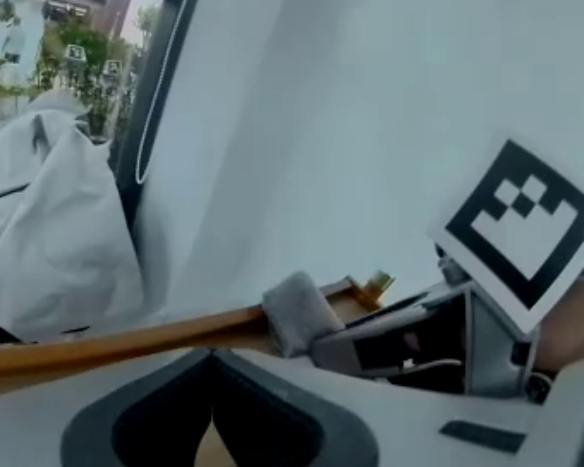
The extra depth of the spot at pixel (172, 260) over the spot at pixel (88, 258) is 0.182 m.
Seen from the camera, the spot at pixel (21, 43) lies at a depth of 0.237 m.
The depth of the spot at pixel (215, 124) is 0.362 m.
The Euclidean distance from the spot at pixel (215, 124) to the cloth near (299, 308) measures 0.298 m.
